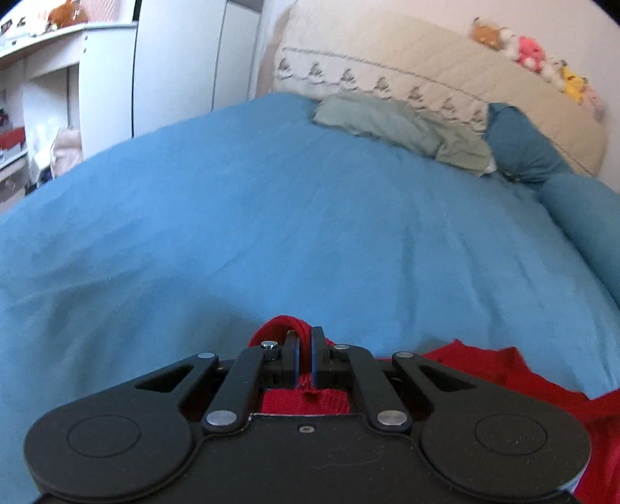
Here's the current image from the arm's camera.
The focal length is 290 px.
estimated depth of the point at (302, 259) (centimeters) = 29.8
dist the point at (499, 342) to the point at (302, 259) (centimeters) = 23.4
larger camera distance the point at (519, 190) or the point at (439, 101) = point at (439, 101)
d(the point at (301, 220), the point at (502, 180)) (centimeters) = 91.2
depth reading for the point at (215, 272) (centimeters) = 25.8
